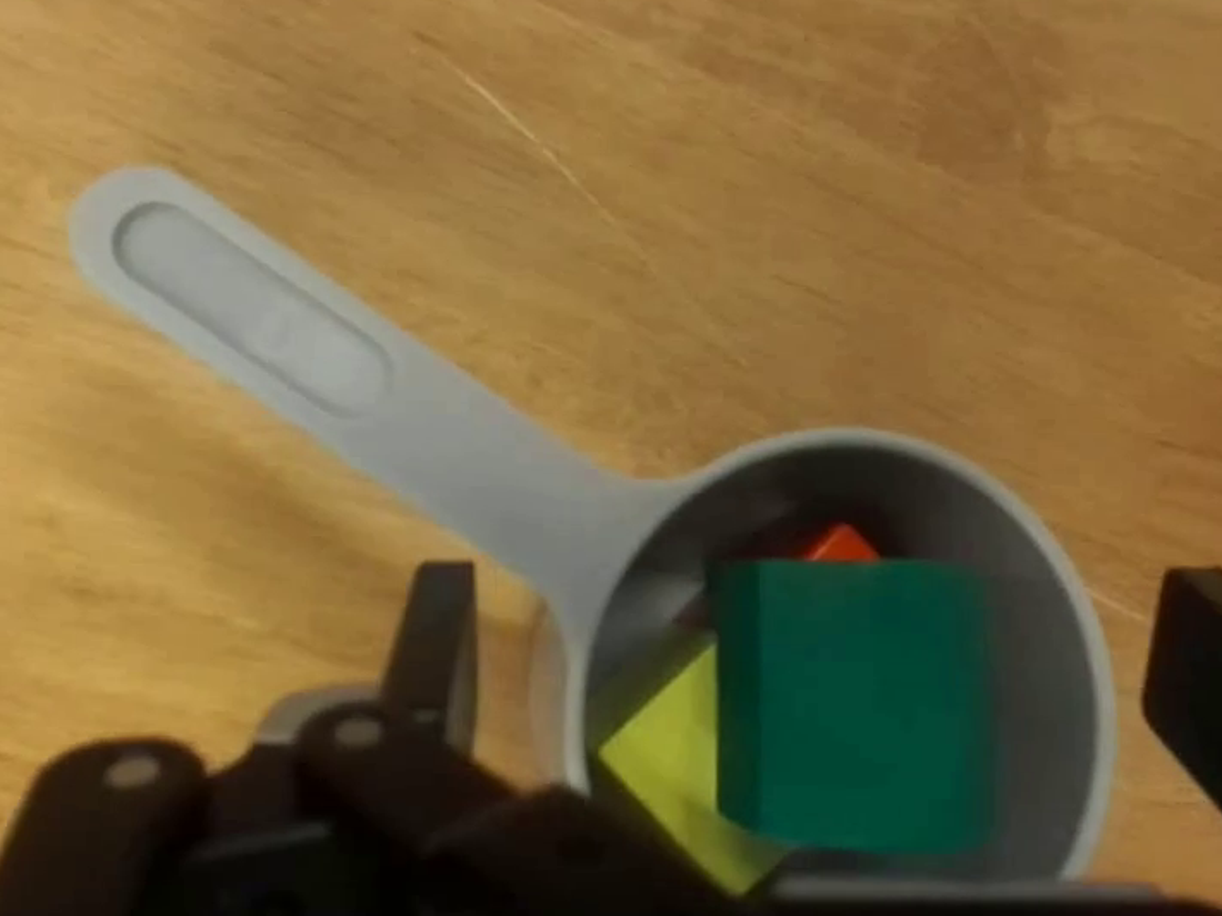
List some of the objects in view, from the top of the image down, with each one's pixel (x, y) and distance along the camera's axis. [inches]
- green cube: [856, 700], 7.7 in
- yellow block: [664, 753], 8.5 in

